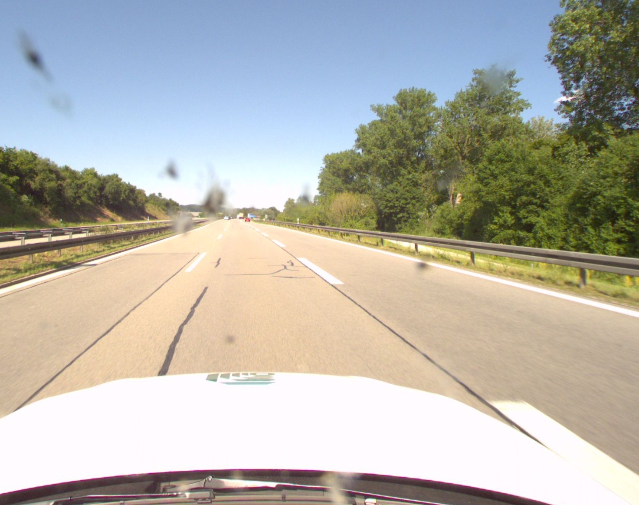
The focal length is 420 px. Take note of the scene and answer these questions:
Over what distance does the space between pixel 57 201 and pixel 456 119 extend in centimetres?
7075

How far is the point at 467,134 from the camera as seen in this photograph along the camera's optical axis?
264 ft

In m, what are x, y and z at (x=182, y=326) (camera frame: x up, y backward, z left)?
(-1.02, -5.70, 1.94)

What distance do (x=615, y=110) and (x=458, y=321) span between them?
135 ft

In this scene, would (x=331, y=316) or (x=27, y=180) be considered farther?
(x=27, y=180)

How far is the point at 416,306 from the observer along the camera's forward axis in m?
7.48

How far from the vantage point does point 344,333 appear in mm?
5676

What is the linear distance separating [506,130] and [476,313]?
8506 centimetres

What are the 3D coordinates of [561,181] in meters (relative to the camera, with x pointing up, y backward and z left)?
(5.54, -36.12, -17.70)

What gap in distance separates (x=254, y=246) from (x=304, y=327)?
15.9 meters

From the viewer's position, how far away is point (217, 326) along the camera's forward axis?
5.80 m

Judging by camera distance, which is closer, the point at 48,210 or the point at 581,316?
the point at 581,316

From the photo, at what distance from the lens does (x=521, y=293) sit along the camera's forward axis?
9138 mm

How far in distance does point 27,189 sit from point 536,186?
55.7m

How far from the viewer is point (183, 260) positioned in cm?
1434

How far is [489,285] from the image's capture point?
999 cm

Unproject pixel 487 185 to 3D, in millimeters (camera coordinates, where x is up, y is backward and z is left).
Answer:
(6420, -43246, -15072)

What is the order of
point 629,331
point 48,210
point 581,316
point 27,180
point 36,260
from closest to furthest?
1. point 629,331
2. point 581,316
3. point 36,260
4. point 27,180
5. point 48,210

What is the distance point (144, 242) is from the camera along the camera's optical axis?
22570mm

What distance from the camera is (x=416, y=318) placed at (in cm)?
675

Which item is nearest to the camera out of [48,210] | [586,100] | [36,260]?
[36,260]

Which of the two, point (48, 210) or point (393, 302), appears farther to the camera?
point (48, 210)

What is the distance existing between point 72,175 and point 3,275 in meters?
68.9
